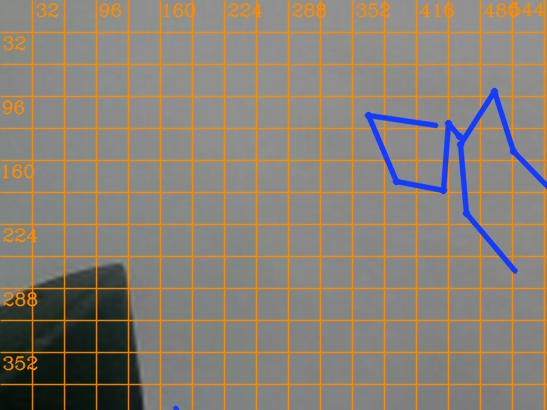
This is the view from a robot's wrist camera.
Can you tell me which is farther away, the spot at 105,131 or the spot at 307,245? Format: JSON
{"value": "spot at 105,131"}
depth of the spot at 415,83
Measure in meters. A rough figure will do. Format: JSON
{"value_m": 0.19}
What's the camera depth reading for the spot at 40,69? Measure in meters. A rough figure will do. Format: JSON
{"value_m": 0.22}
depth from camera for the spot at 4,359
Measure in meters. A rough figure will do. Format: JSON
{"value_m": 0.07}
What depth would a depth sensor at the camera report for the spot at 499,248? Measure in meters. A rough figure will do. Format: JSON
{"value_m": 0.16}
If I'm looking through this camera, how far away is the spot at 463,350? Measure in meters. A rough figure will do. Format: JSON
{"value_m": 0.15}
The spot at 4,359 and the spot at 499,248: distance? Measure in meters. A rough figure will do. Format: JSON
{"value_m": 0.12}
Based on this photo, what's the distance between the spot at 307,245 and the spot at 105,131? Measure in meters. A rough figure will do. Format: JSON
{"value_m": 0.07}
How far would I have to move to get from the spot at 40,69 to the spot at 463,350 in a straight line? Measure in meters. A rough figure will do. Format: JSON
{"value_m": 0.14}
